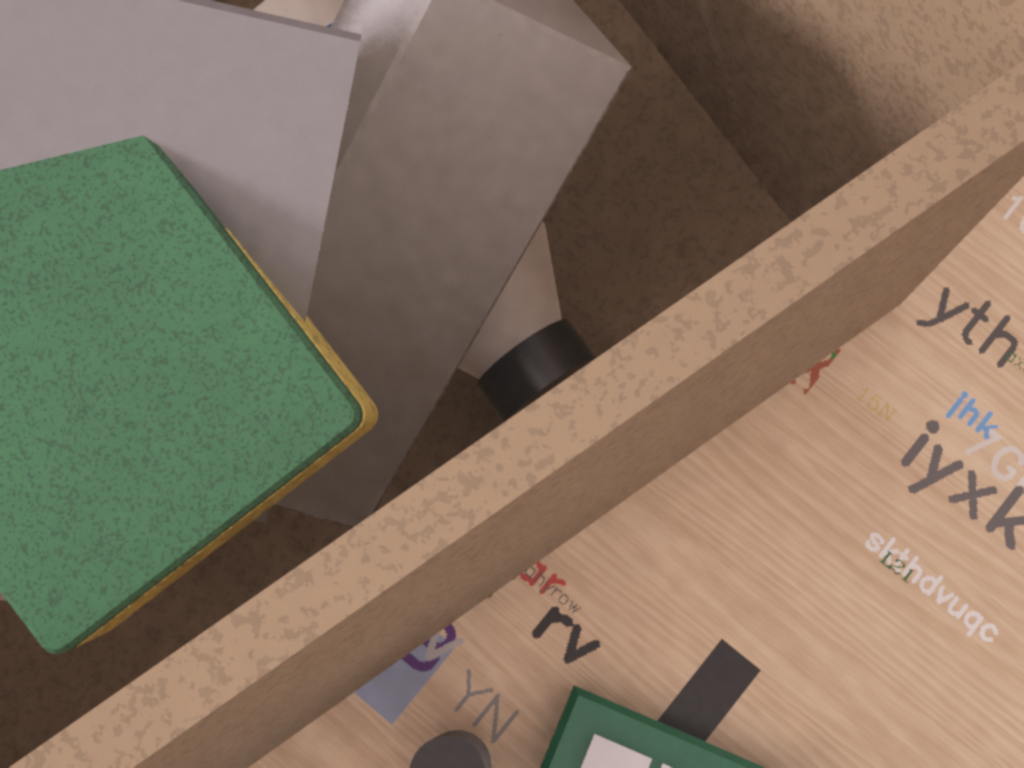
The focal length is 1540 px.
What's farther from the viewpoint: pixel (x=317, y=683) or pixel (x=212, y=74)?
Pixel (x=317, y=683).

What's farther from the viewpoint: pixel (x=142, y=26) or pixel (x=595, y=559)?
Pixel (x=595, y=559).

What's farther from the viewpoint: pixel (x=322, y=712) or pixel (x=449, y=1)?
Pixel (x=322, y=712).

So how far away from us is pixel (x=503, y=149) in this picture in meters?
That's 0.326 m.

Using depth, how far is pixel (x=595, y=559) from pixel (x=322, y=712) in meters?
I get 0.084 m.

